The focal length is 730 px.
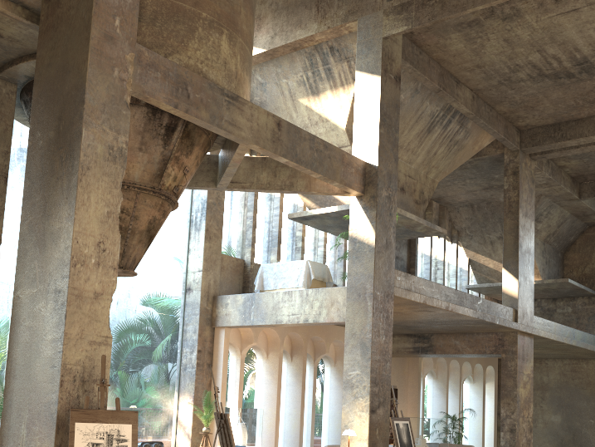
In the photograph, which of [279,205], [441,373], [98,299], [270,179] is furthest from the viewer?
[441,373]

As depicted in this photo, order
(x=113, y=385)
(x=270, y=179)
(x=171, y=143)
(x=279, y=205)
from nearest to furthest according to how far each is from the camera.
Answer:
(x=171, y=143) < (x=270, y=179) < (x=279, y=205) < (x=113, y=385)

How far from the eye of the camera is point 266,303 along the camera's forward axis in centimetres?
1554

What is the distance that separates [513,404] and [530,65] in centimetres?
839

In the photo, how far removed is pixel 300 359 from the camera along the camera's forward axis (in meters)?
18.5

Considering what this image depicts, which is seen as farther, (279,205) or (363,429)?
(279,205)

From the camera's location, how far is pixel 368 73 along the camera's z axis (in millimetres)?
14678

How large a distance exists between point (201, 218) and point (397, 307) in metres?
4.91

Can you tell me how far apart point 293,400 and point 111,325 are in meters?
40.4

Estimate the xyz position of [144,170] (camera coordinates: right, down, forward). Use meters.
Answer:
(-2.35, -0.80, 11.37)

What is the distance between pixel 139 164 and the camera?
11.3 m

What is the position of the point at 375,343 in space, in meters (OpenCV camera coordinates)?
(1.44, 2.21, 13.31)

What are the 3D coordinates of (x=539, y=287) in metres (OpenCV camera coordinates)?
(8.52, 2.24, 25.65)

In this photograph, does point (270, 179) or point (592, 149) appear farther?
point (592, 149)

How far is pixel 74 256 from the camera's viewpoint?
7.79 meters

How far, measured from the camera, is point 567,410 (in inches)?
1046

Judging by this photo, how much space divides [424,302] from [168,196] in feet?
19.7

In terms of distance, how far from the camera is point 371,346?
13.2 m

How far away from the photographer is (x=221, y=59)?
11.5 meters

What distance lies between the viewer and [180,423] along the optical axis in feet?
52.0

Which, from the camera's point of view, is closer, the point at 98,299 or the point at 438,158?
the point at 98,299

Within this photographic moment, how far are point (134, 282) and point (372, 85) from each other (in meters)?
46.7

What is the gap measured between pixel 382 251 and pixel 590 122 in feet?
28.1
